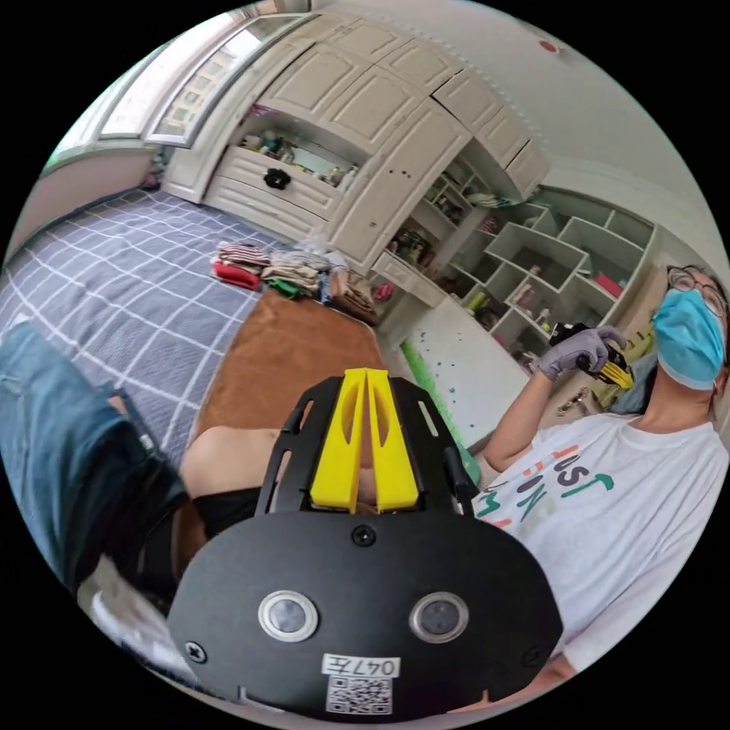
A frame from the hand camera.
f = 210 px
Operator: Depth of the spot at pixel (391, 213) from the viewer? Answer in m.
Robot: 1.64 m
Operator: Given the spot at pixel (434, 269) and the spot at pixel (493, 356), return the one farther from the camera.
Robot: the spot at pixel (434, 269)
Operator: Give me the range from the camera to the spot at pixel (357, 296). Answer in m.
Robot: 1.33 m
